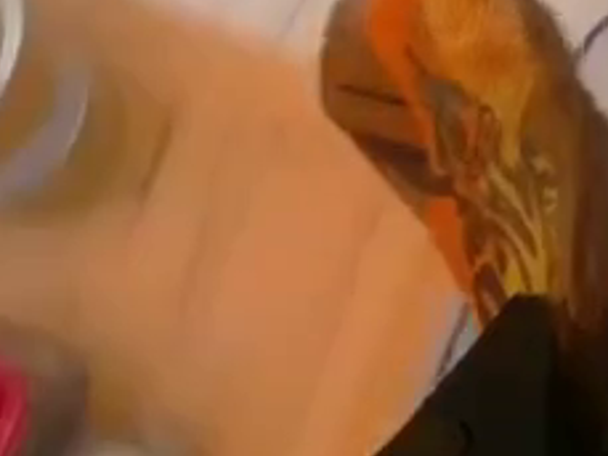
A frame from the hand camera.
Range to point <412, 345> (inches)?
About 12.0 inches.

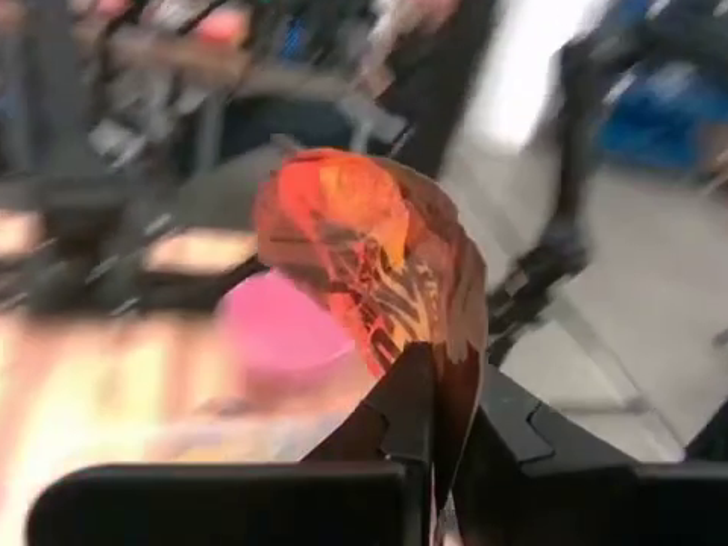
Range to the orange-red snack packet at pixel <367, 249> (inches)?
About 4.9 inches.

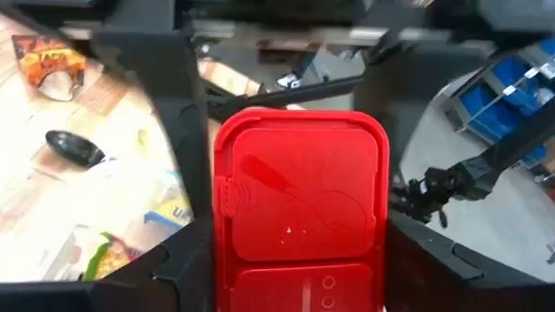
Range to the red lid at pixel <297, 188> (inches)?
About 3.4 inches.

